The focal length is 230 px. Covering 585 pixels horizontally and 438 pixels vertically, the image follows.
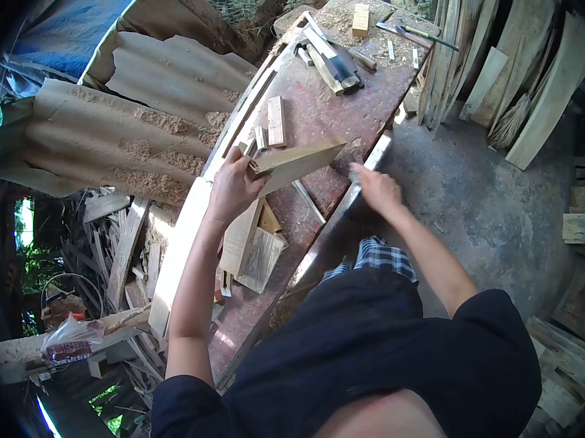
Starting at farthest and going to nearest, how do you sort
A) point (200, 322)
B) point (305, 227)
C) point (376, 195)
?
1. point (305, 227)
2. point (376, 195)
3. point (200, 322)

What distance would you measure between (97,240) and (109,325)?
2100mm

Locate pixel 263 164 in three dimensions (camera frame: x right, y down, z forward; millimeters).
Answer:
(-53, -98, 392)

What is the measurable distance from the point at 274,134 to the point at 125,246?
1840mm

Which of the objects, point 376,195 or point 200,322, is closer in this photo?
point 200,322

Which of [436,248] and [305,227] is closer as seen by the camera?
[436,248]

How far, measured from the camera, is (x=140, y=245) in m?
1.69

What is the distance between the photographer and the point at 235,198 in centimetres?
34.3

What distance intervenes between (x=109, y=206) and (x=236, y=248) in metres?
2.51

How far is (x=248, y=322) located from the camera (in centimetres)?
78.0

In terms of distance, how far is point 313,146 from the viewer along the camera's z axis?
50.5cm

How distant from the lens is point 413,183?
115.0 centimetres

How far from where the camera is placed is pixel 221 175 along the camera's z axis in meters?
0.35

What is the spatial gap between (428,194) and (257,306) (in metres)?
1.09

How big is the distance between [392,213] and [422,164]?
0.95m

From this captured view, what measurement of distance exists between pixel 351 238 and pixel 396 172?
0.49 metres

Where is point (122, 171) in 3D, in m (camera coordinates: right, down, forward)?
(-0.959, -0.267, 0.979)

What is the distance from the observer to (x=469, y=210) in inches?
40.26

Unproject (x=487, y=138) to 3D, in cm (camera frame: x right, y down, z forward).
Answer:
(123.0, -52.3, 95.8)

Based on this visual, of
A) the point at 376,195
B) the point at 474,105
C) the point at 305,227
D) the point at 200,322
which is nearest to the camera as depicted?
the point at 200,322

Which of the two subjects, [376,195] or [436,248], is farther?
[376,195]

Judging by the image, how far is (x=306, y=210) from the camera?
70.6 centimetres

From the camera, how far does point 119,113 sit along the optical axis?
2.649ft
